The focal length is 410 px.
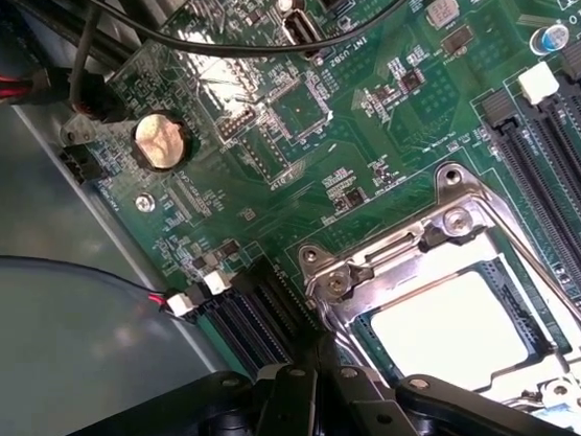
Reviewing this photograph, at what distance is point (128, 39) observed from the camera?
166mm

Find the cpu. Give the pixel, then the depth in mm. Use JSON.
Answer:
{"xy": [450, 329], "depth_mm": 143}

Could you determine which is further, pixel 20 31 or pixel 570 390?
pixel 20 31

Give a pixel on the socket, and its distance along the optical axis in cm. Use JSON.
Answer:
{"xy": [459, 293], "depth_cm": 13.8}

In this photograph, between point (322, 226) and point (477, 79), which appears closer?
point (477, 79)

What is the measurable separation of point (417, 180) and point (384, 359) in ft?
0.23

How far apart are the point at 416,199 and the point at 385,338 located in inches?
2.04

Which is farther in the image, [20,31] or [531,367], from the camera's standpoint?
[20,31]

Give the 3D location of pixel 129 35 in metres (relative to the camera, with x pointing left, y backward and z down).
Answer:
(0.065, -0.166, -0.074)

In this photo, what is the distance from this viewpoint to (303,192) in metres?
0.15

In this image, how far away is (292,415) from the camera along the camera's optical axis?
0.09 metres

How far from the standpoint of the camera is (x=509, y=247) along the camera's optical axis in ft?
0.44

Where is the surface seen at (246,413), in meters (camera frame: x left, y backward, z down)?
(0.011, -0.098, 0.048)

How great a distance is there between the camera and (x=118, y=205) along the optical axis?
0.17 meters

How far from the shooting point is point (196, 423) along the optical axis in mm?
89

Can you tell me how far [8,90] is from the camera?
0.401ft

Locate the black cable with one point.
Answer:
(262, 50)

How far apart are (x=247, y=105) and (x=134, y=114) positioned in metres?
0.05

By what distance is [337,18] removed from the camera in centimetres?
12.9

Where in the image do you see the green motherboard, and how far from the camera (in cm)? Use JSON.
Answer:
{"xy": [293, 123], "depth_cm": 14.3}
